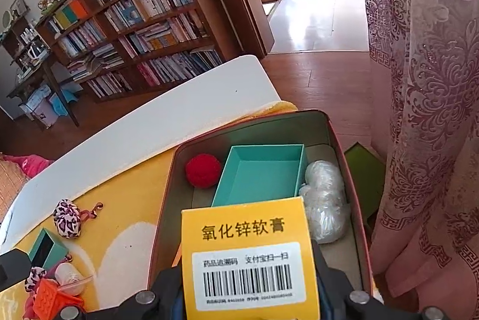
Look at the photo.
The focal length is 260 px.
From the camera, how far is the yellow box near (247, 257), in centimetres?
8.1 centimetres

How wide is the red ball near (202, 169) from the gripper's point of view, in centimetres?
4.2 centimetres

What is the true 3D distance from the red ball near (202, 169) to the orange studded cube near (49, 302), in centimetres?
27.5 centimetres

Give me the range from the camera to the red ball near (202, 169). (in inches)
11.5 inches

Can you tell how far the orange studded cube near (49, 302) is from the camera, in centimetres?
24.1 centimetres

